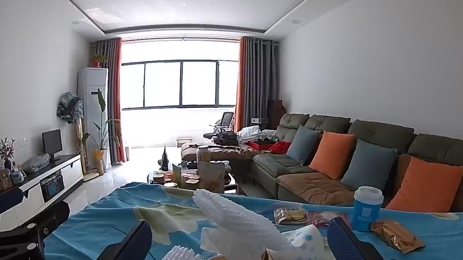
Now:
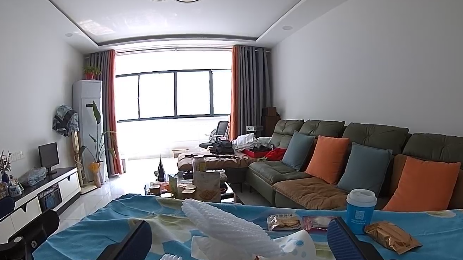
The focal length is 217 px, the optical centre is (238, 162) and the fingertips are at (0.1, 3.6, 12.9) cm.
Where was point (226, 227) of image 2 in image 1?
[239, 219]
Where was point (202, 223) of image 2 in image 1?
[216, 214]
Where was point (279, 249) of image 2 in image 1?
[288, 243]
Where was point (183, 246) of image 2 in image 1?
[190, 237]
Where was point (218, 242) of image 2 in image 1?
[230, 234]
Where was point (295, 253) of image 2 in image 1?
[304, 247]
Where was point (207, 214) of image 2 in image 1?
[221, 205]
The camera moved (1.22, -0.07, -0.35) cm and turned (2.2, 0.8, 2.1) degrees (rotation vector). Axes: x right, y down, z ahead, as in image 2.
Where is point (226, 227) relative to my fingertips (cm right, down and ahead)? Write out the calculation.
Same point in image 1: (239, 219)
Lens distortion: too large to triangulate
Depth ≈ 21.4 cm
Right of the camera ≈ -1.3 cm
Down from the camera ≈ 6.7 cm
From the fingertips = (right, down, depth) - fingertips = (-1.3, 6.7, 21.4) - (0.1, 3.6, 12.9) = (-1.4, 3.1, 8.5) cm
Would the fingertips close on that exact spot? no
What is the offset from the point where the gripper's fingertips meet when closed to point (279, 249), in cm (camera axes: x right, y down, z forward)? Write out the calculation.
Same point in image 1: (288, 243)
Lens distortion: too large to triangulate
Depth ≈ 23.2 cm
Right of the camera ≈ 4.7 cm
Down from the camera ≈ 10.1 cm
From the fingertips = (right, down, depth) - fingertips = (4.7, 10.1, 23.2) - (0.1, 3.6, 12.9) = (4.6, 6.5, 10.3) cm
Would the fingertips close on that exact spot? no
